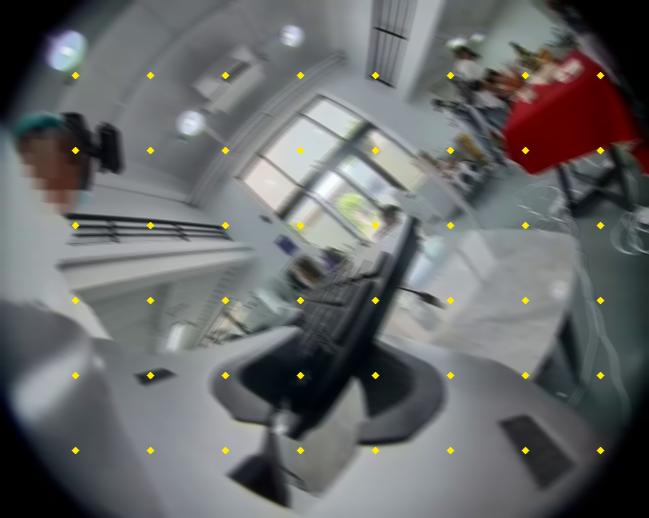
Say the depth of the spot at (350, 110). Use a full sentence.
Relative to the camera, the spot at (350, 110) sits at a depth of 3.04 m.
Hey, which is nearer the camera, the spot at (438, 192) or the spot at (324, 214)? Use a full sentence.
From the camera's viewpoint, the closer of the spot at (438, 192) and the spot at (324, 214) is the spot at (438, 192).
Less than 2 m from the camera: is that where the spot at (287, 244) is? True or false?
False.
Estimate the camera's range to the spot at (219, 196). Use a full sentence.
In camera coordinates, the spot at (219, 196) has a depth of 3.44 m.
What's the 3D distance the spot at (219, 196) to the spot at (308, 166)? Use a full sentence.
The actual distance between the spot at (219, 196) and the spot at (308, 166) is close to 2.43 m.
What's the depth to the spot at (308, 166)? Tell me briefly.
The depth of the spot at (308, 166) is 3.36 m.
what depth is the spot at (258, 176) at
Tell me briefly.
The spot at (258, 176) is at a depth of 3.51 m.
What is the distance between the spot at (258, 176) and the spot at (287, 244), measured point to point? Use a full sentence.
The distance from the spot at (258, 176) to the spot at (287, 244) is 1.96 m.
